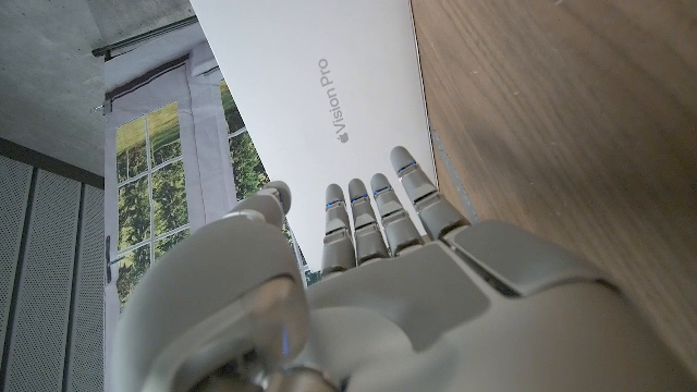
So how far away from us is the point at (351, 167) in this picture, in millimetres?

I'd say 297 mm.

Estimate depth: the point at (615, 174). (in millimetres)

Around 104 mm.

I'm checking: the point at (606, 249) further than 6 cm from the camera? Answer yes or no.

Yes

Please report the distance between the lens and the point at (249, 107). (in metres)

It's about 0.260 m away.

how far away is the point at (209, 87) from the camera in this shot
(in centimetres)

It's 73.4 cm away.

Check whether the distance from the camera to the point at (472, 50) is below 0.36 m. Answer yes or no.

Yes

